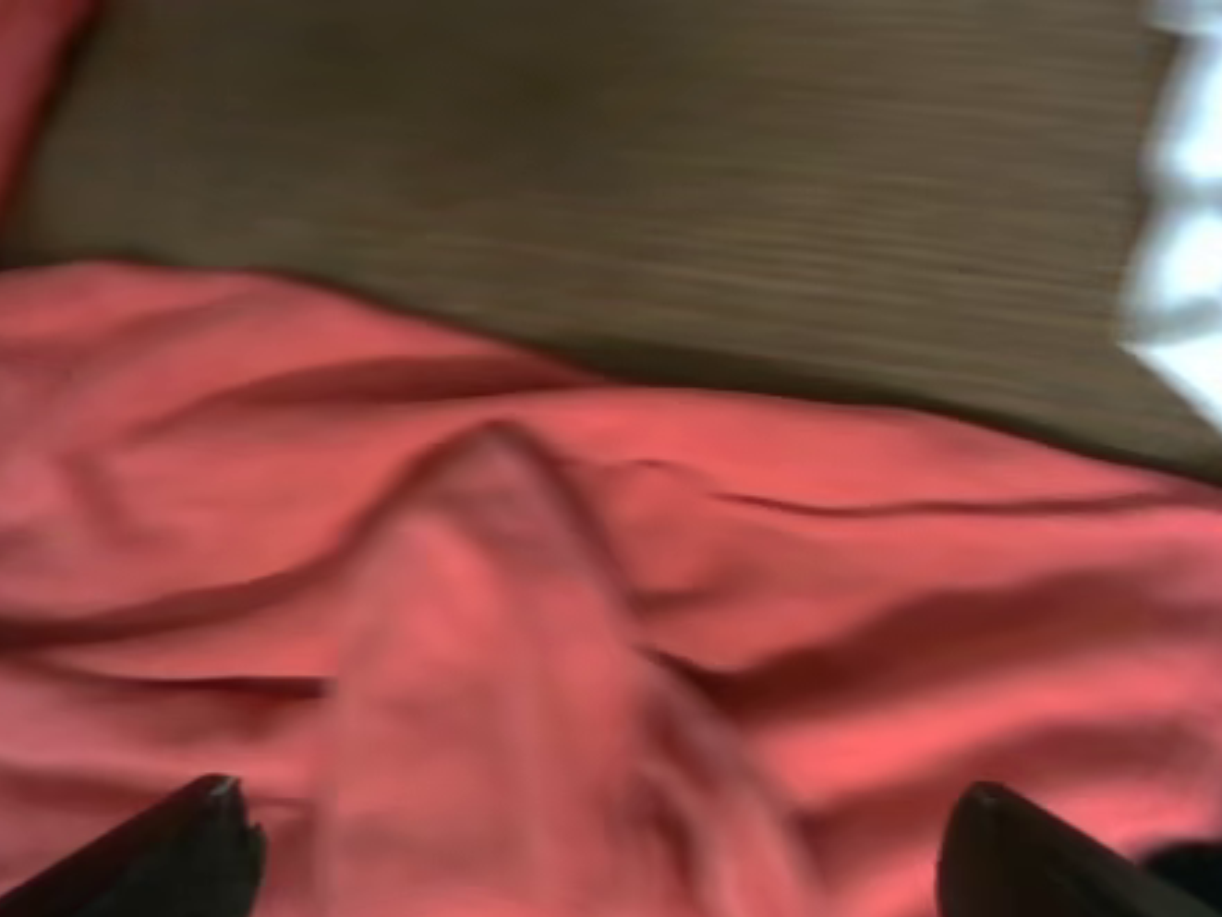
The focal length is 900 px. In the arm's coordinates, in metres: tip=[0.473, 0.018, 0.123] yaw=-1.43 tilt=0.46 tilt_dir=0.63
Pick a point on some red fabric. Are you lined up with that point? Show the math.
Red fabric: at (608, 646)
Where the gripper would land: (718, 625)
Gap right in the image ≈ -0.028 m
Gap up in the image ≈ -0.007 m
Image right, in the arm's axes = (cos(yaw), sin(yaw)) = (cos(-1.43), sin(-1.43)) = (0.140, -0.990)
Image up, in the arm's axes = (-sin(yaw), cos(yaw)) = (0.990, 0.140)
Move = gap right × image right + gap up × image up = -0.028 × (0.140, -0.990) + (-0.007) × (0.990, 0.140) = (-0.011, 0.027) m
Target = tip + move = (0.473, 0.018) + (-0.011, 0.027) = (0.462, 0.045) m
Distance to move = √((-0.011)² + 0.027²) = 0.029 m
Lined up (within 0.02 m)? 0.029 ≥ 0.02, so no
